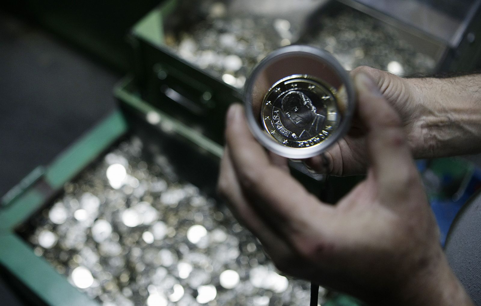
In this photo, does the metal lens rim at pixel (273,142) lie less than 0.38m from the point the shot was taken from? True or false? true
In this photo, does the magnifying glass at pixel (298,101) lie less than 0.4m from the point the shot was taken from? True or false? true
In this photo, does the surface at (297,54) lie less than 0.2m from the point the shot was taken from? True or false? false
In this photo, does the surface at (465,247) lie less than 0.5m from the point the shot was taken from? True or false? true
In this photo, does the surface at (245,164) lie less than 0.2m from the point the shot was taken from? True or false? false
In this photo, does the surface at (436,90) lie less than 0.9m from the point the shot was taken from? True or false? true
